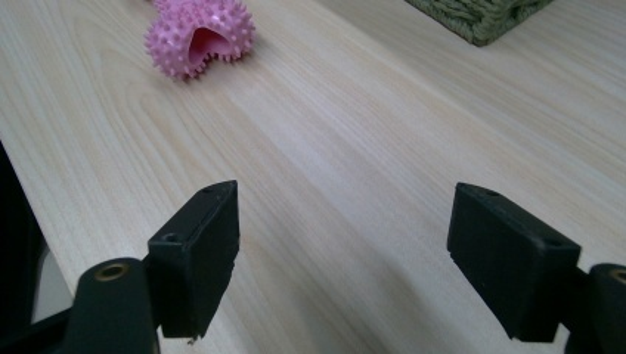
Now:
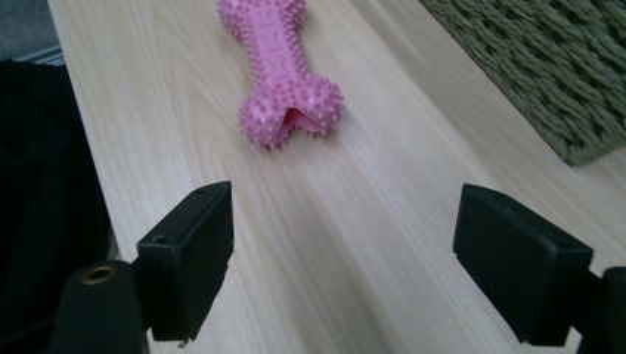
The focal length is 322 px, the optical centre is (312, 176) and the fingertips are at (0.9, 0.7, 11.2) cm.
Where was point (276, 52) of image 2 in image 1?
out of view
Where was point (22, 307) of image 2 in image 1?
out of view
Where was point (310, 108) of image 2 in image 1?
[216, 22]
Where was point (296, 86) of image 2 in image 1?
[200, 7]
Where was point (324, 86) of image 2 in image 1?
[228, 2]
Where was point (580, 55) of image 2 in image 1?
out of view
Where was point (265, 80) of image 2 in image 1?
[169, 8]
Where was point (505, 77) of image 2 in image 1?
out of view
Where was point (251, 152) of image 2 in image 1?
[169, 87]
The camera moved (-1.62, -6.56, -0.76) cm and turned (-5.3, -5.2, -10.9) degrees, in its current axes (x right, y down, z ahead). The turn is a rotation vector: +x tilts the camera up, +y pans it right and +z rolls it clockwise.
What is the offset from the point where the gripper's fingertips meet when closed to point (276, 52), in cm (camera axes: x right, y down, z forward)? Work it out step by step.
Match in image 1: out of view, so can't triangulate
Depth by eye ≈ 18.4 cm
Right of the camera = (x - centre x) · depth / focal length = (276 - 312) · 18.4 / 322 = -2.1 cm
Down from the camera = (y - centre y) · depth / focal length = (52 - 176) · 18.4 / 322 = -7.1 cm
Offset = (right, down, depth) - fingertips = (-2.1, -7.1, 18.4) - (0.9, 0.7, 11.2) = (-3.0, -7.8, 7.2) cm
Is that point where the fingertips would close? no
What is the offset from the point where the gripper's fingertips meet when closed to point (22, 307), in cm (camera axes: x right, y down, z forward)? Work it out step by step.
Match in image 1: out of view, so can't triangulate
Depth by eye ≈ 21.5 cm
Right of the camera = (x - centre x) · depth / focal length = (22 - 312) · 21.5 / 322 = -19.4 cm
Down from the camera = (y - centre y) · depth / focal length = (307 - 176) · 21.5 / 322 = 8.7 cm
Offset = (right, down, depth) - fingertips = (-19.4, 8.7, 21.5) - (0.9, 0.7, 11.2) = (-20.3, 8.0, 10.3) cm
Is that point where the fingertips would close? no
